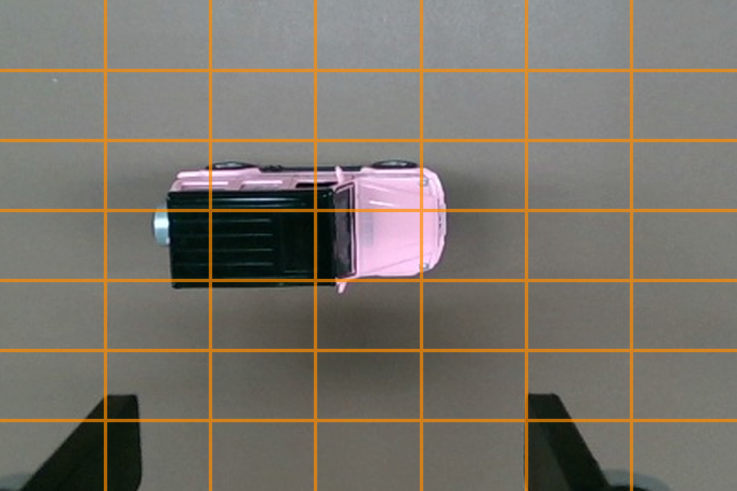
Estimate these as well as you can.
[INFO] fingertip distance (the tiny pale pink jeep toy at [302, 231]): 116 millimeters.
